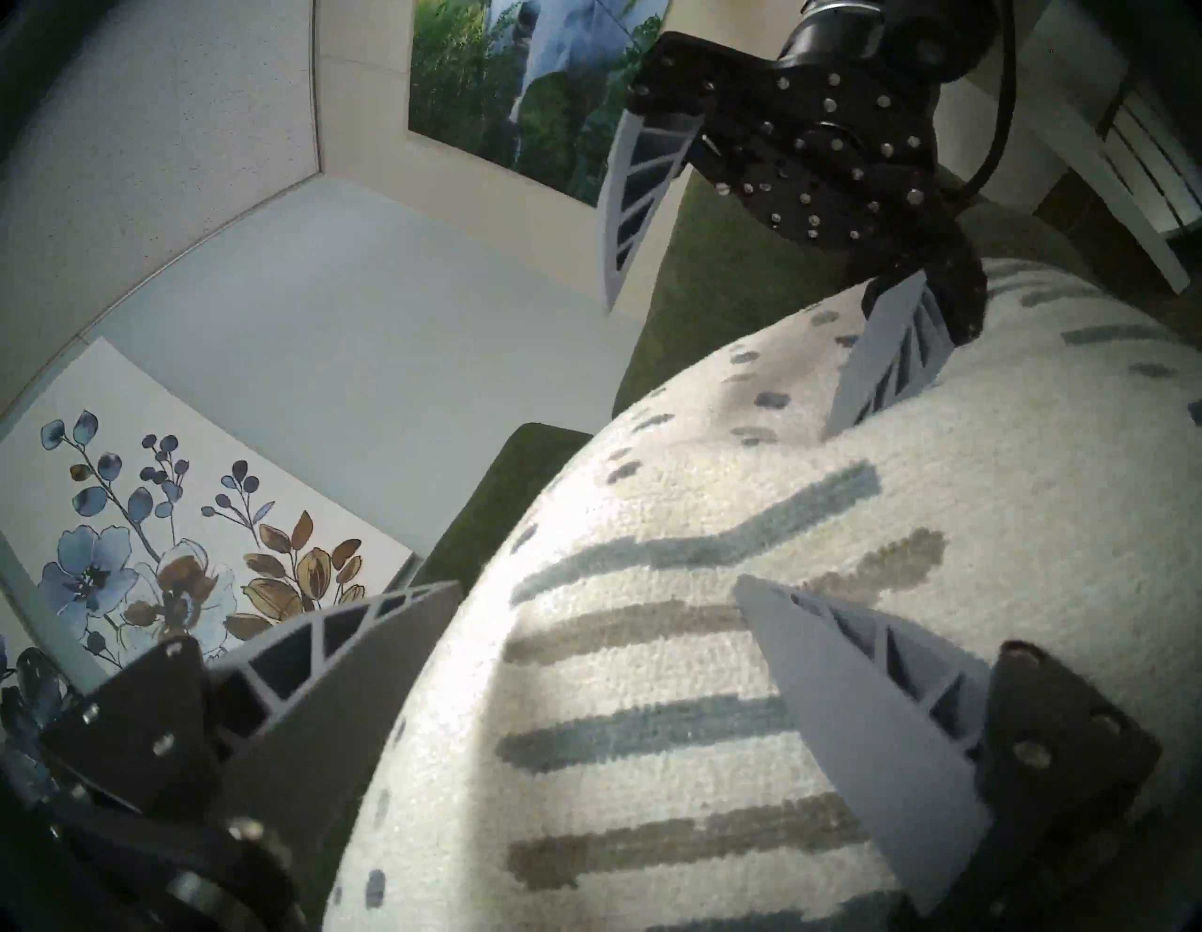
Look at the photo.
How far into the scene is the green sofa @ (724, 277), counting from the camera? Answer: approximately 50.6 cm
